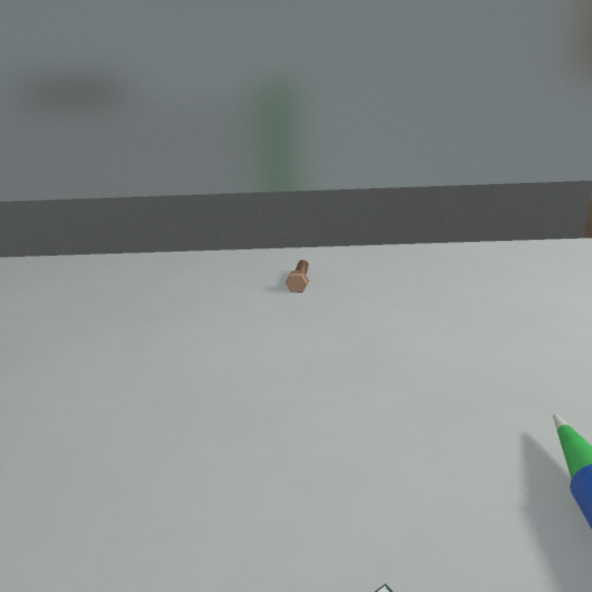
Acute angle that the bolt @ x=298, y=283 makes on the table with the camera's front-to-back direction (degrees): 9 degrees
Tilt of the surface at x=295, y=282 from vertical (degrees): 0 degrees
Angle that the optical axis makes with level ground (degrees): 23 degrees
